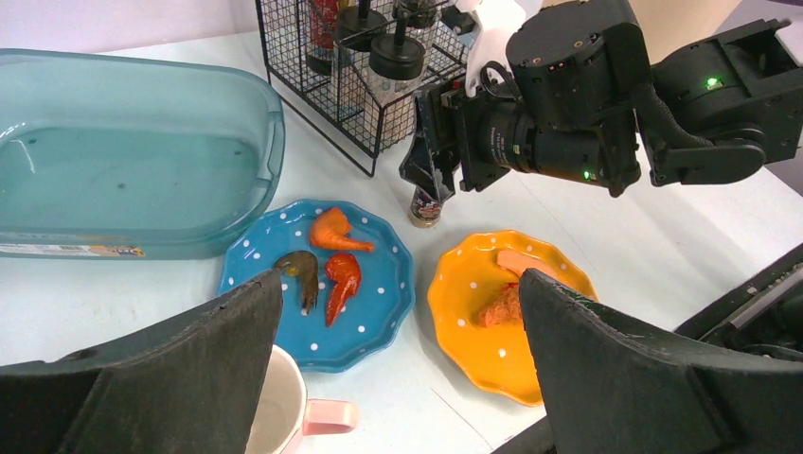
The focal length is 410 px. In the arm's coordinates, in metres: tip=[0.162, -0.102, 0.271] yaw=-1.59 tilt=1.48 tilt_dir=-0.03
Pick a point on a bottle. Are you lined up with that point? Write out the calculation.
Bottle: at (397, 51)
Where the gripper would land if it went straight down: (363, 417)
Gap right in the image: about 0.011 m
Gap up in the image: about 0.347 m
Image right, in the arm's axes = (cos(yaw), sin(yaw)) = (cos(-1.59), sin(-1.59)) = (-0.019, -1.000)
Image up, in the arm's axes = (-sin(yaw), cos(yaw)) = (1.000, -0.019)
Move = gap right * image right + gap up * image up = 0.011 * (-0.019, -1.000) + 0.347 * (1.000, -0.019) = (0.347, -0.018) m
Target = tip + move = (0.162, -0.102) + (0.347, -0.018) = (0.509, -0.120) m
Length of the move = sqrt(0.347^2 + (-0.018)^2) = 0.347 m
Lined up (within 0.02 m)? 0.347 >= 0.02, so no
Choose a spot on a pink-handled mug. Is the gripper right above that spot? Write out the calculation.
Pink-handled mug: at (294, 416)
Where the gripper would land if it went straight down: (363, 417)
Gap right in the image: about -0.050 m
Gap up in the image: about -0.019 m
Image right, in the arm's axes = (cos(yaw), sin(yaw)) = (cos(-1.59), sin(-1.59)) = (-0.019, -1.000)
Image up, in the arm's axes = (-sin(yaw), cos(yaw)) = (1.000, -0.019)
Move = gap right * image right + gap up * image up = -0.050 * (-0.019, -1.000) + (-0.019) * (1.000, -0.019) = (-0.018, 0.050) m
Target = tip + move = (0.162, -0.102) + (-0.018, 0.050) = (0.144, -0.052) m
Length of the move = sqrt((-0.018)^2 + 0.050^2) = 0.053 m
Lined up (within 0.02 m)? 0.053 >= 0.02, so no
